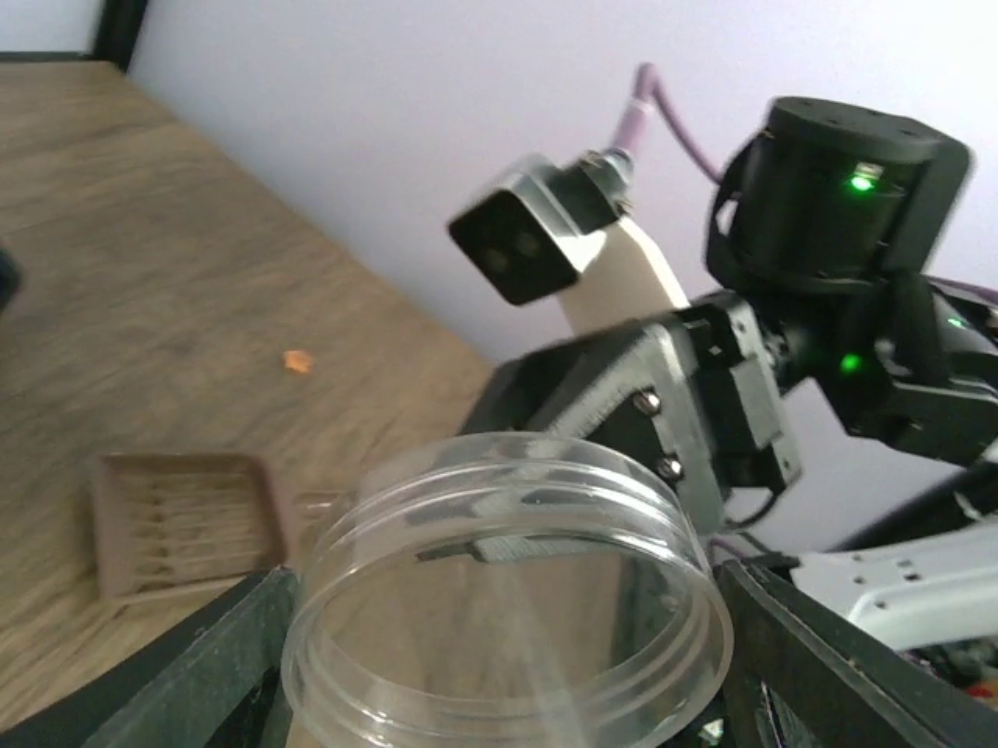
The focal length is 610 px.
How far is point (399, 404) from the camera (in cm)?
53.7
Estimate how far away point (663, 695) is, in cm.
9.5
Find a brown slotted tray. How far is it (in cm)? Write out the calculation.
Position in the image: (184, 522)
Edge pixels: (189, 454), (199, 591)
Span in pixels = sqrt((199 - 189)^2 + (591 - 454)^2) = 137 px
Physical span ≈ 8.2 cm
Depth = focal length * physical span / span in pixels = 610 * 8.2 / 137 = 36.5 cm
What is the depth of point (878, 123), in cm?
21.6
